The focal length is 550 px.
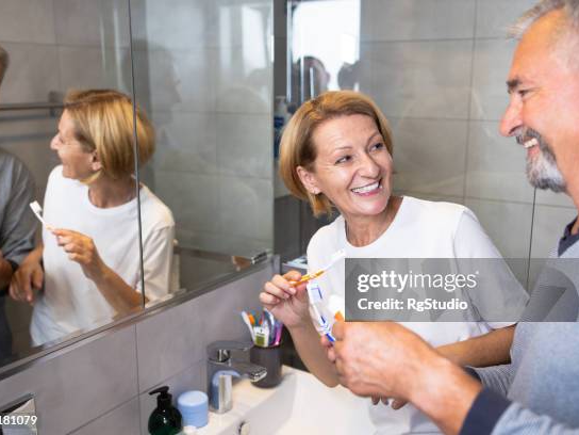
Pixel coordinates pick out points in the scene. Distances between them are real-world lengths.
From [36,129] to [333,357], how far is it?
735 mm

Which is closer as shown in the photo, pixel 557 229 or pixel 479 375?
pixel 479 375

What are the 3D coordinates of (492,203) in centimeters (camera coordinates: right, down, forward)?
(50, -4, 137)

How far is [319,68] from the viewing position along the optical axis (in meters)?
1.61

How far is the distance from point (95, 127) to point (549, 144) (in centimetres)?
92

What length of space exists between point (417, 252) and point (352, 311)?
0.19m

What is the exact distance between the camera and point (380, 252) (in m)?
1.13

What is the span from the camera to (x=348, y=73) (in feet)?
5.04

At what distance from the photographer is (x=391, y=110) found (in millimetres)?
1465

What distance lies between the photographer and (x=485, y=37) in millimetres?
1302

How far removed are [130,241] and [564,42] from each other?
0.99 m

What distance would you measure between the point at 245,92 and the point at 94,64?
1.65 ft

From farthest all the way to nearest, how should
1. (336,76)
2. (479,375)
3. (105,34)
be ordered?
(336,76) > (105,34) > (479,375)

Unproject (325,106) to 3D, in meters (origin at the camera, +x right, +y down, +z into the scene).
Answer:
(0.08, -0.24, 1.17)

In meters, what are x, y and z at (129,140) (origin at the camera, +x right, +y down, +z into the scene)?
(-0.38, -0.18, 1.30)

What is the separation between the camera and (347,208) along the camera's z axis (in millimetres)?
1174

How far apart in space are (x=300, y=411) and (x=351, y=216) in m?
0.65

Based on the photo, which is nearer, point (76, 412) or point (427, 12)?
point (76, 412)

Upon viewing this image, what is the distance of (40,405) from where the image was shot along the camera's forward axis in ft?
3.33

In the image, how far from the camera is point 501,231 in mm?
1354

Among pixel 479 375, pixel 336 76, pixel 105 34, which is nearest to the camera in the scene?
pixel 479 375

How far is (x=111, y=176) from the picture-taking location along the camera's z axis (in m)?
1.27
